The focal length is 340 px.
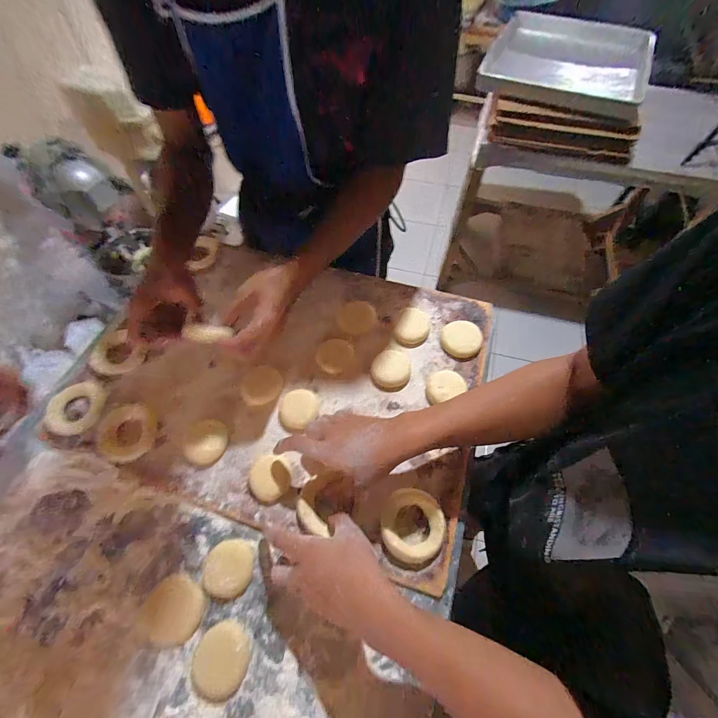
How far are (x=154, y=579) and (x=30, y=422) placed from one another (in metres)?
0.29

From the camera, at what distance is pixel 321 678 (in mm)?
351

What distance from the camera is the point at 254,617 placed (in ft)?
1.24

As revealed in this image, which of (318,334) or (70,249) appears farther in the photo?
(70,249)

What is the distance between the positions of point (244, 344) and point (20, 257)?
1513 millimetres

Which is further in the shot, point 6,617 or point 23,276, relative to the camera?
point 23,276

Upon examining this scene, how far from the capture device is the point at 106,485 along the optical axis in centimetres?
44.9

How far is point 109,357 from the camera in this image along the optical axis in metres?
0.52

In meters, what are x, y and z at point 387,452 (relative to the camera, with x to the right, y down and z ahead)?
(0.031, 0.102, 0.365)

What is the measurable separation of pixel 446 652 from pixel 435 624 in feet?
0.07

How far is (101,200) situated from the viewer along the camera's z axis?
124.3 cm

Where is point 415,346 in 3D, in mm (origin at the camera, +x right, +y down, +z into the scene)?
(89, -20, 530)

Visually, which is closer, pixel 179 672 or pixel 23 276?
pixel 179 672

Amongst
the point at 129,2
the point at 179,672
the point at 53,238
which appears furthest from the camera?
the point at 53,238

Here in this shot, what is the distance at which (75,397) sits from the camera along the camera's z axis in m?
0.50

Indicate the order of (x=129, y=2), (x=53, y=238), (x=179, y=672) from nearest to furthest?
(x=179, y=672), (x=129, y=2), (x=53, y=238)

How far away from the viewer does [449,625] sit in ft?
0.98

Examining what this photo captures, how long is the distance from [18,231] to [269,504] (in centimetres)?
157.3

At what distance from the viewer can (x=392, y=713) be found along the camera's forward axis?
1.098 ft

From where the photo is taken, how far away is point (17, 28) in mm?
1080

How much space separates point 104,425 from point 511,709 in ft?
1.79

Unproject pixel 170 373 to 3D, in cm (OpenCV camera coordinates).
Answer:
(-28.6, 2.2, 51.0)

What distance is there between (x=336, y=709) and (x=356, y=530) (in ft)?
0.56
